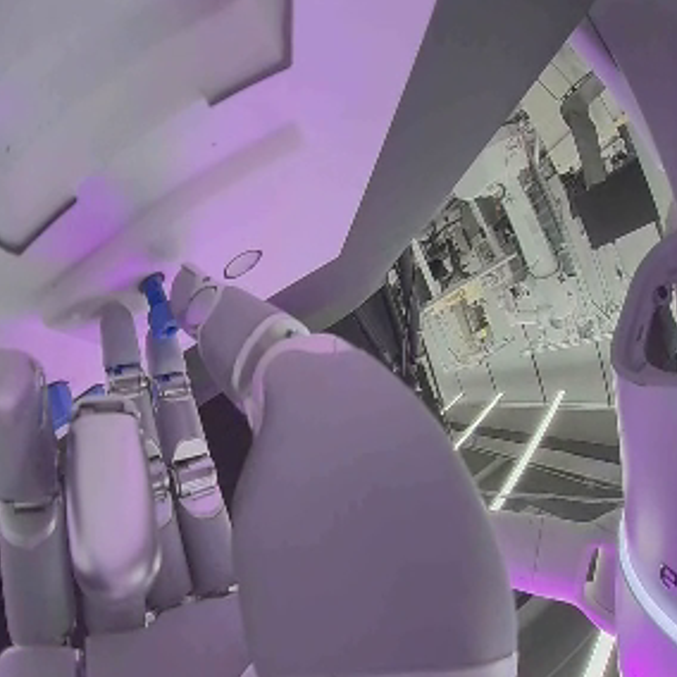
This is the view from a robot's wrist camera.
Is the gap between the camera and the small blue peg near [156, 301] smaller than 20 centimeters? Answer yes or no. Yes.
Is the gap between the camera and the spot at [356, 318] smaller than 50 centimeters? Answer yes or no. No.
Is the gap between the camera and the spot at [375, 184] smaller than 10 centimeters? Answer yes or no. No.
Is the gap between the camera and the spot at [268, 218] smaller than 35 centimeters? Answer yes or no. Yes.
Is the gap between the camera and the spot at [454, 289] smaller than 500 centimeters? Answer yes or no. Yes.
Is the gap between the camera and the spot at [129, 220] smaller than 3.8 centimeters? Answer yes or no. No.
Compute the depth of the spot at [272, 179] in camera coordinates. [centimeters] 12.4
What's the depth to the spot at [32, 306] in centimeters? 7.9
